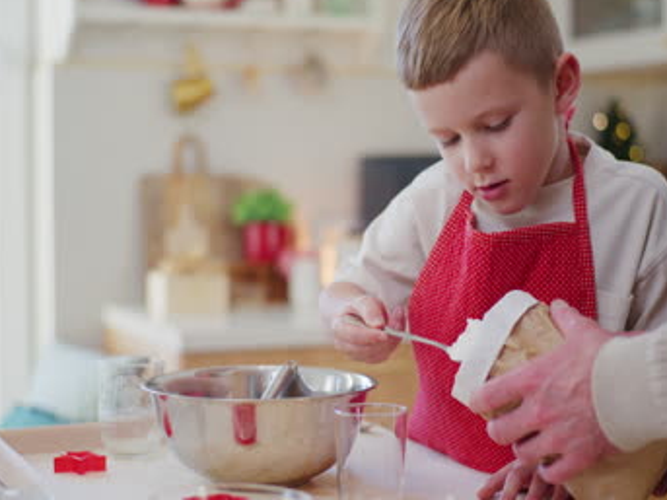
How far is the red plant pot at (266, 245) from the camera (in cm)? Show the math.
Edges: (242, 243), (290, 243)
Physical size across the line of sight ≈ 13.2 cm
Size in the image = 290 − 242 = 48 px
Focal length ≈ 1120 px
Depth = focal length × physical size ÷ size in the image = 1120 × 13.2 ÷ 48 = 308.0 cm
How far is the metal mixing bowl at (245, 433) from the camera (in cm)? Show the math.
Edges: (143, 389), (365, 398)
Physical size across the line of sight ≈ 20.5 cm
Size in the image = √((365 − 143)² + (398 − 389)²) = 222 px
Depth = focal length × physical size ÷ size in the image = 1120 × 20.5 ÷ 222 = 103.4 cm
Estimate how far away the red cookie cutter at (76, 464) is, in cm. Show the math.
Edges: (53, 463), (107, 463)
Physical size across the line of sight ≈ 5.6 cm
Size in the image = 107 − 53 = 54 px
Depth = focal length × physical size ÷ size in the image = 1120 × 5.6 ÷ 54 = 116.1 cm
